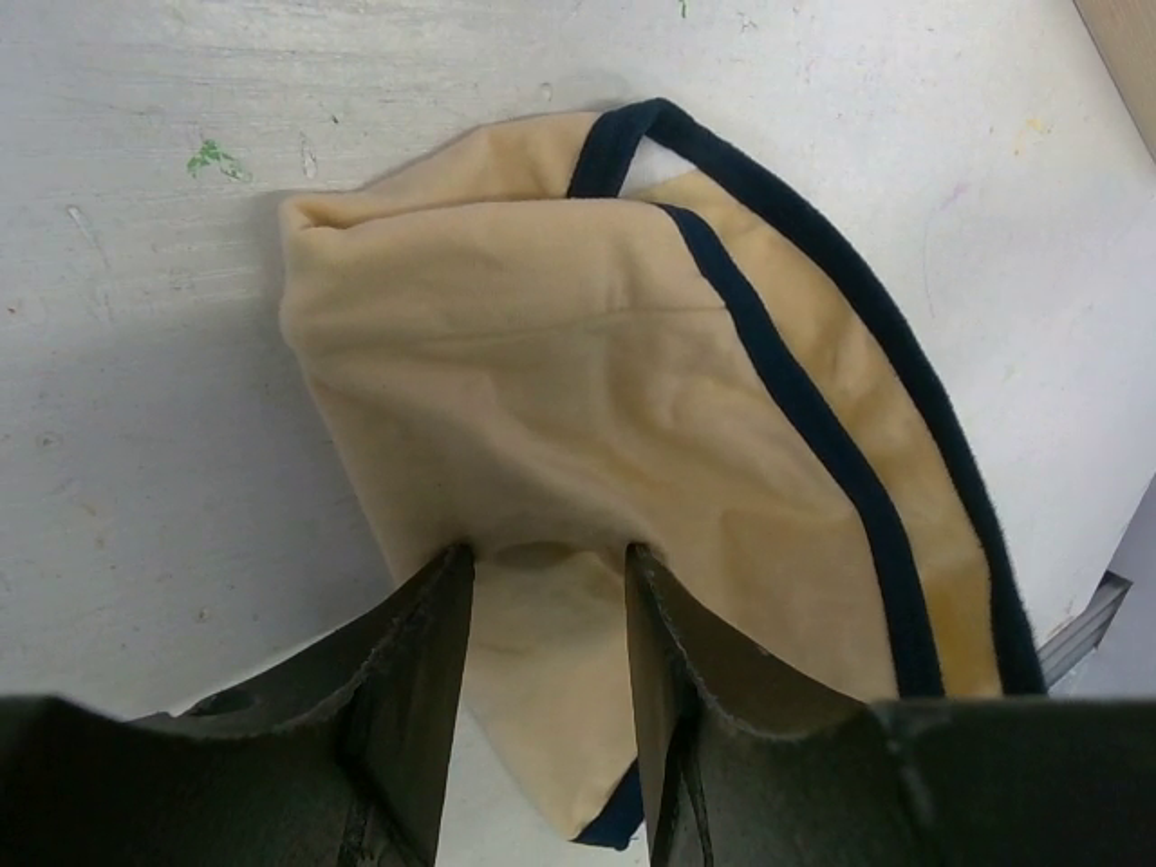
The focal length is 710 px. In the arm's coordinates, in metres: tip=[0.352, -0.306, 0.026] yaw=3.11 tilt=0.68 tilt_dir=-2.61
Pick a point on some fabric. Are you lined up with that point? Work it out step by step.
Fabric: at (564, 371)
Going straight down, the gripper lands at: (534, 539)
Offset right in the picture ≈ 0.007 m
Offset up in the picture ≈ 0.038 m
Picture right, in the arm's axes = (cos(yaw), sin(yaw)) = (cos(3.11), sin(3.11)) = (-1.000, 0.032)
Picture up, in the arm's axes = (-sin(yaw), cos(yaw)) = (-0.032, -1.000)
Move = offset right * picture right + offset up * picture up = 0.007 * (-1.000, 0.032) + 0.038 * (-0.032, -1.000) = (-0.008, -0.038) m
Target = tip + move = (0.352, -0.306) + (-0.008, -0.038) = (0.344, -0.344) m
Length of the move = sqrt((-0.008)^2 + (-0.038)^2) = 0.039 m
Lined up (within 0.02 m)? 0.039 >= 0.02, so no
